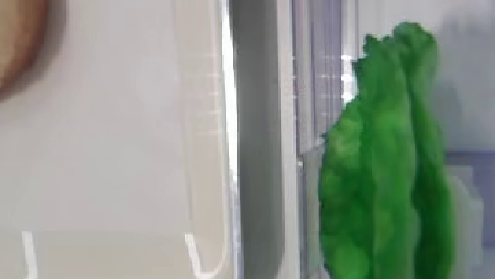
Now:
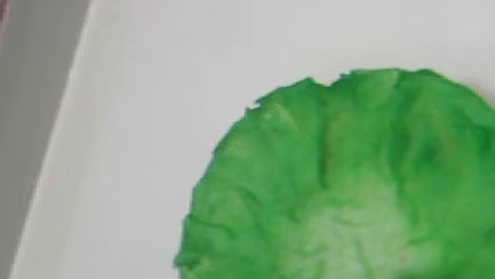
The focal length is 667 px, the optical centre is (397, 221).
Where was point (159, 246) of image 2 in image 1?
out of view
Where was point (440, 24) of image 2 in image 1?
out of view
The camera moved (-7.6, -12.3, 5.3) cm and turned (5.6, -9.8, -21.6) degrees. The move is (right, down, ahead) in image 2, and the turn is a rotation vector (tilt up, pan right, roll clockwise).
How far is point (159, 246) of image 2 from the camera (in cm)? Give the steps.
Match in image 1: out of view, so can't triangulate
Depth: about 22.3 cm
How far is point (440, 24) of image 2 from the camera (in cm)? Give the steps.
Match in image 1: out of view, so can't triangulate
Depth: about 19.0 cm
